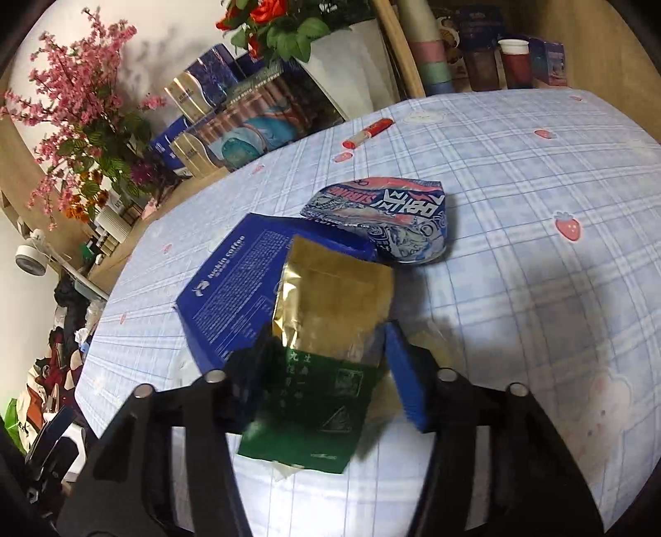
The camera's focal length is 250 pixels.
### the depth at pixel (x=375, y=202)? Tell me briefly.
The depth is 7.7 inches.

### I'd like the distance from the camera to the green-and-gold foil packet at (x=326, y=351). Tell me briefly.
I'd say 4.0 inches.

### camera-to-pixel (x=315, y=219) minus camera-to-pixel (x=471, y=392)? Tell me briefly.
Close to 5.1 inches.

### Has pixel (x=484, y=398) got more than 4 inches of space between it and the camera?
no

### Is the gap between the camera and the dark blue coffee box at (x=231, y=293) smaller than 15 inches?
yes

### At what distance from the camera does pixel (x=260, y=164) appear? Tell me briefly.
17.2 inches or so.

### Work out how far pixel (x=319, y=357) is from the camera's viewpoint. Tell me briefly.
Looks like 4.0 inches.

